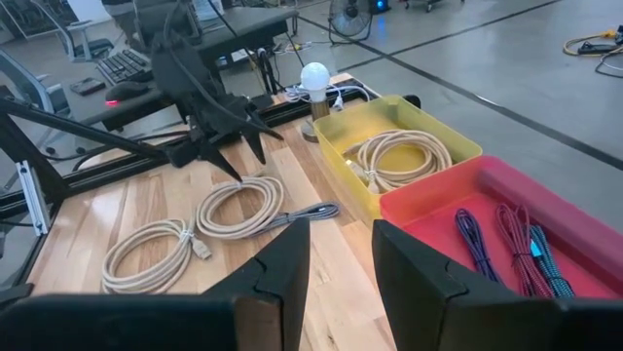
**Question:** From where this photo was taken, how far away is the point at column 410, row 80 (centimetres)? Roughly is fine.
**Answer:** ~279 centimetres

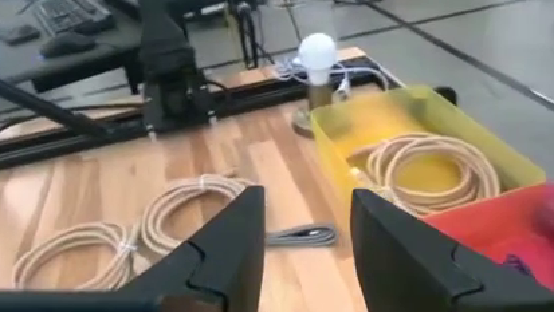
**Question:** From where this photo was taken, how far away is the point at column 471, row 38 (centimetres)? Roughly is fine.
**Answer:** ~301 centimetres

